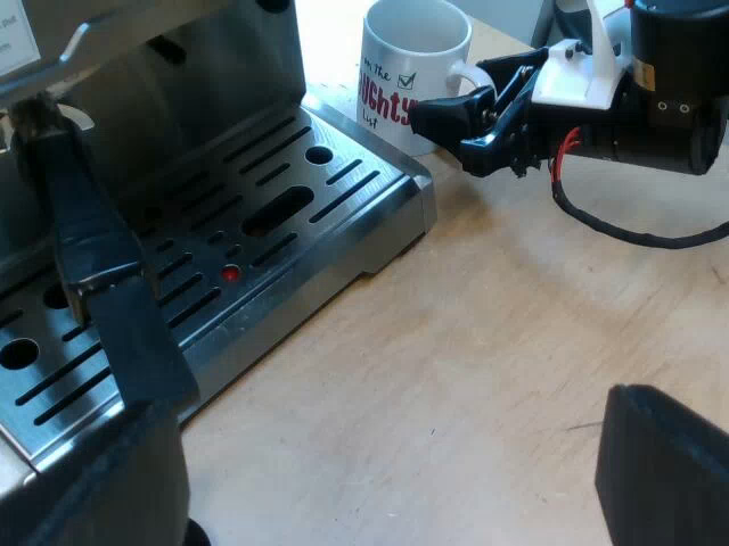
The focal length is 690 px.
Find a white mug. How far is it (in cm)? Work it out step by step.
Position in the image: (410, 68)
Edges: (360, 77), (489, 77)
Apparent size = 489 - 360 = 129 px
Actual size ≈ 9.9 cm
Depth = focal length · actual size / apparent size = 690 · 9.9 / 129 = 53.0 cm
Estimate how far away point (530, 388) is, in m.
0.433
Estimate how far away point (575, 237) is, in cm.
51.9
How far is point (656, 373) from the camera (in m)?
0.449
